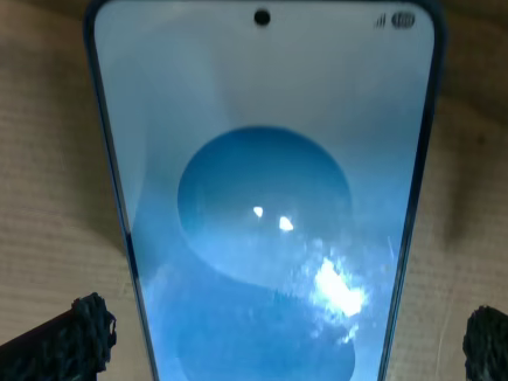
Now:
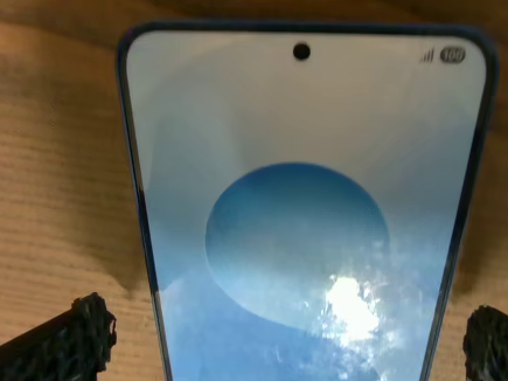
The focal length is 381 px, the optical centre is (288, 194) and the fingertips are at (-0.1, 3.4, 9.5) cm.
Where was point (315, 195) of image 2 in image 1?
[281, 158]
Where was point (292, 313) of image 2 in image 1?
[264, 274]
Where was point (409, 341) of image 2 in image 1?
[374, 297]
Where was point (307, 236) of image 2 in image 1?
[276, 199]
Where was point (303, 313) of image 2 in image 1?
[273, 274]
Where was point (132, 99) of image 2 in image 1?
[101, 67]
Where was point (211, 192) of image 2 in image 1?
[182, 156]
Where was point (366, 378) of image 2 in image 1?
[335, 334]
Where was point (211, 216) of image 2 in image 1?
[183, 181]
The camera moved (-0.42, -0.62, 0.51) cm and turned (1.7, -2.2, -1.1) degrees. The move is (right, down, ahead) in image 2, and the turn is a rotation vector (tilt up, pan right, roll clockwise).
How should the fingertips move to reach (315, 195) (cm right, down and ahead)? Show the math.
In image 1: (281, 158)
Lens distortion: small
Without the rotation = (281, 158) rotated by (-1.7, 2.2, 1.1) degrees = (296, 169)
Disparity in y = 169 - 195 = -26 px
Pixels from centre = 169 - 194 = -25 px
Depth = (focal length * move down - pixels from centre * move ahead) / disparity = (381 * (-0.62) - (-25) * 0.51) / (-26) = (-236.22 - (-12.75)) / (-26) = -223.47 / (-26) = 8.6 cm
Right of the camera = (x - centre x) * depth / focal length = (315 - 288) * 8.6 / 381 = 0.6 cm
Down from the camera = (y - centre y) * depth / focal length = (195 - 194) * 8.6 / 381 = 0.0 cm
From the fingertips = (right, down, depth) - fingertips = (0.6, 0.0, 8.6) - (-0.1, 3.4, 9.5) = (0.7, -3.4, -0.9) cm
Between the fingers? no
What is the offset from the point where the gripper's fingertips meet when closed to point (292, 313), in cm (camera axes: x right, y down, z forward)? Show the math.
In image 1: (264, 274)
Lens distortion: small
Without the rotation = (264, 274) rotated by (-1.7, 2.2, 1.1) degrees = (277, 285)
Disparity in y = 285 - 313 = -28 px
Pixels from centre = 285 - 194 = 91 px
Depth = (focal length * move down - pixels from centre * move ahead) / disparity = (381 * (-0.62) - 91 * 0.51) / (-28) = (-236.22 - 46.41) / (-28) = -282.63 / (-28) = 10.1 cm
Right of the camera = (x - centre x) * depth / focal length = (292 - 288) * 10.1 / 381 = 0.1 cm
Down from the camera = (y - centre y) * depth / focal length = (313 - 194) * 10.1 / 381 = 3.2 cm
From the fingertips = (right, down, depth) - fingertips = (0.1, 3.2, 10.1) - (-0.1, 3.4, 9.5) = (0.2, -0.2, 0.6) cm
Between the fingers? maybe
